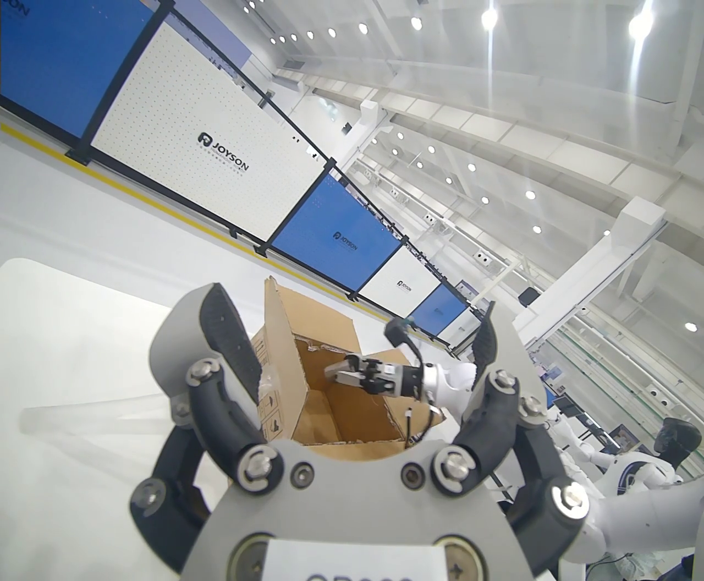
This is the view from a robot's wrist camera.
**Question:** Based on this photo, what's the distance between the surface at (234, 80) and the box at (286, 352) in metres? Digits only.
**Answer:** 2.29

**Question:** Would the surface at (366, 255) be more than 1 m from the camera in this shot? Yes or no?
**Answer:** yes

**Question:** So how far away from us is the box at (286, 352) in this picture in metres? Digits only.
**Answer:** 0.40

**Question:** What's the as-the-crow-flies distance from the surface at (505, 81) to the surface at (584, 318) in metres? Digits only.
**Answer:** 8.42

**Question:** What's the straight distance from the surface at (462, 212) over to the surface at (366, 255) in metres? Digits only.
**Answer:** 8.35

**Question:** In this picture, how far from the camera is the surface at (440, 127) in metres? Digits only.
**Answer:** 9.78

**Question:** In this picture, how far from the camera is the surface at (234, 80) in metres? Digits only.
**Answer:** 1.81

**Question:** Please tell me the depth of the surface at (462, 212) as seen from the camera. In metres, please. Digits only.
**Answer:** 10.33

